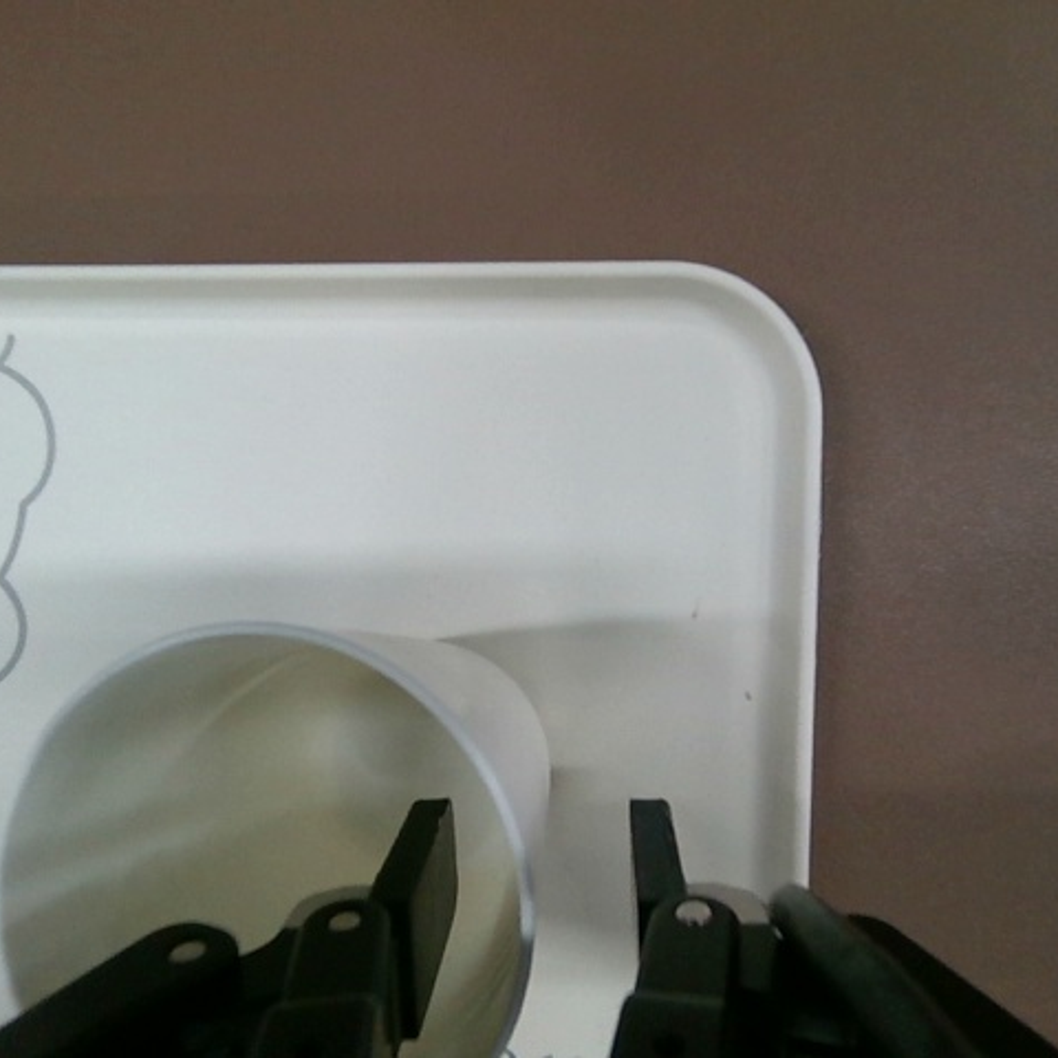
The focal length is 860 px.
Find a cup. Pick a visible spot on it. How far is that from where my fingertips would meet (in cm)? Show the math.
Where the fingertips would meet: at (533, 843), depth: about 16.4 cm
Cup: at (234, 776), depth: about 16.7 cm
Ahead = object depth - fingertip depth = 16.7 - 16.4 = 0.3 cm
Right of the fingertips: about -5.9 cm
Down from the fingertips: about -1.2 cm
Distance = sqrt(ahead^2 + right^2 + down^2) = sqrt(0.3^2 + (-5.9)^2 + (-1.2)^2) = 6.0 cm
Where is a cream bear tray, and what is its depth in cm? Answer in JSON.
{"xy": [547, 468], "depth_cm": 19.7}
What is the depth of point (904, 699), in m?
0.190
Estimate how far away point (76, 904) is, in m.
0.129
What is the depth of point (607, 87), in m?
0.202
